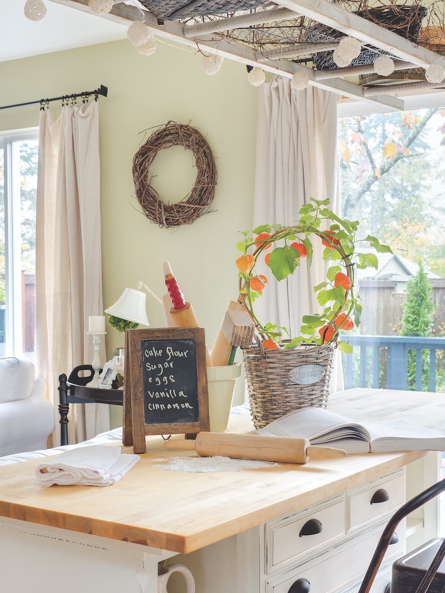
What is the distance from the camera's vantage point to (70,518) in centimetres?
119

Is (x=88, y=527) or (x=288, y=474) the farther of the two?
(x=288, y=474)

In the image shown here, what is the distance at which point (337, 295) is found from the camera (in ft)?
6.01

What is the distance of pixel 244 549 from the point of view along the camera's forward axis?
1.42m

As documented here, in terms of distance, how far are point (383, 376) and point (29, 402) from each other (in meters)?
2.06

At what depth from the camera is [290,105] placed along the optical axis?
12.8 ft

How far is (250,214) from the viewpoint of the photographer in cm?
418

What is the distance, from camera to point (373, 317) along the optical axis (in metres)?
3.90

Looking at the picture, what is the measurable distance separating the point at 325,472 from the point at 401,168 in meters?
2.65

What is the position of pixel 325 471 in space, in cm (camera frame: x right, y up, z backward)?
(21, -35, -148)

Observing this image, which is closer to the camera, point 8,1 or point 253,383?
point 253,383

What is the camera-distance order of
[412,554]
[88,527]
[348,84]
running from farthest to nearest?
[348,84], [412,554], [88,527]

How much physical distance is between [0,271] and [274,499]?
445 cm

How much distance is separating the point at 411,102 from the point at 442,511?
2.04 metres

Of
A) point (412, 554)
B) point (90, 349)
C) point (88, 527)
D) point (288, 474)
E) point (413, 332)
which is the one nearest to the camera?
point (88, 527)

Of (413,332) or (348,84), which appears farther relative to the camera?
(413,332)

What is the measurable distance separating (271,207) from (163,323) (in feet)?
3.63

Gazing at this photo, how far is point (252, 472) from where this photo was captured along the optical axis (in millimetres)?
1469

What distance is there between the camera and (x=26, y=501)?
1284 mm

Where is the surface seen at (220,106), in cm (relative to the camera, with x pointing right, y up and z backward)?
(-1, 111, -430)

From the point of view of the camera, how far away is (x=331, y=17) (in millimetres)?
1439

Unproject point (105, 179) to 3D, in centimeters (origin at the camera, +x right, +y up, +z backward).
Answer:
(-76, 76, -476)

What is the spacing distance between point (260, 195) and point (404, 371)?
121cm
